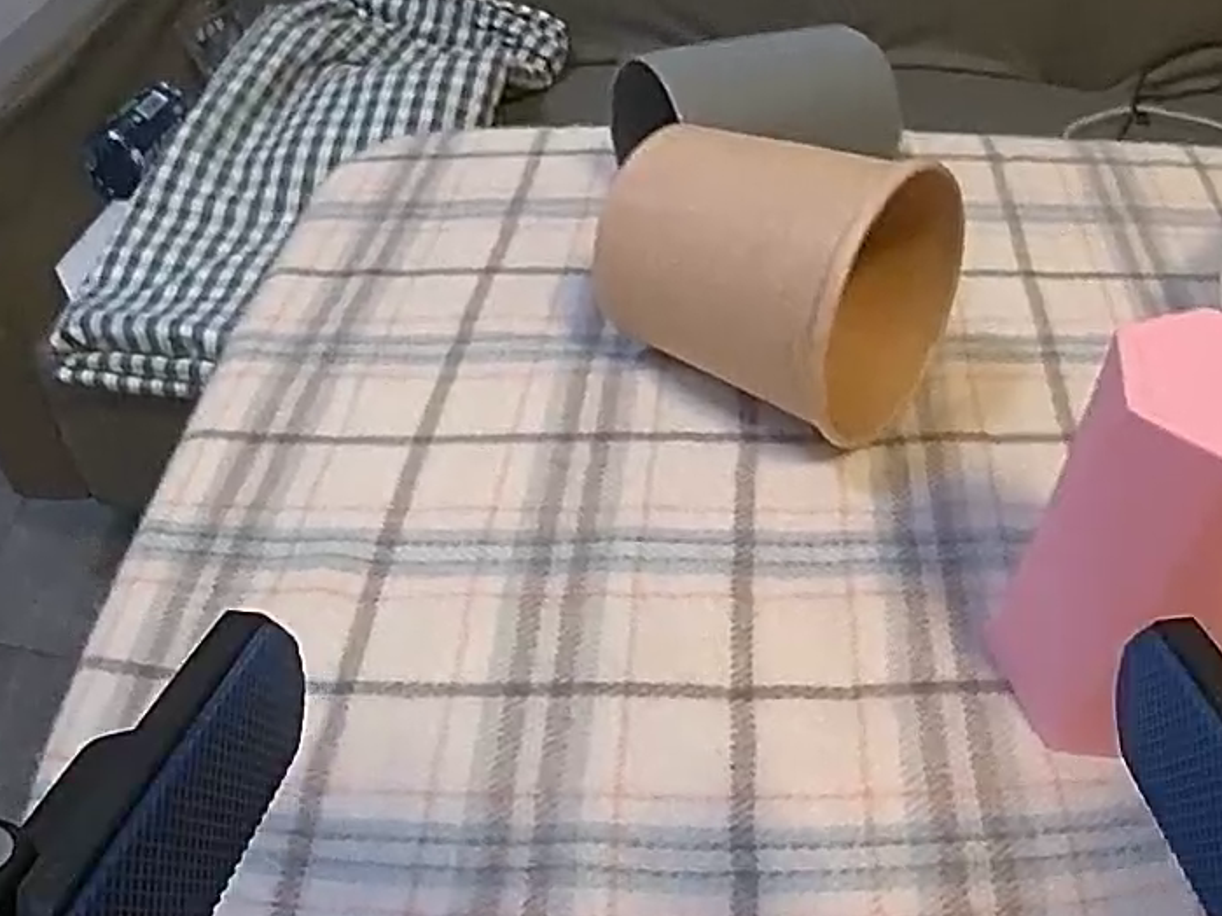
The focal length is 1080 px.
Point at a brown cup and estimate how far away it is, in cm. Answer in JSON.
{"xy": [799, 273], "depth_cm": 28.3}
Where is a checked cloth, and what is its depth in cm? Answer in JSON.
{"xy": [673, 817], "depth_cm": 22.5}
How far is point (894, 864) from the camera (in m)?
0.21
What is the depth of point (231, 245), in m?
0.74
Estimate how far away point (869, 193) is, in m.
0.28
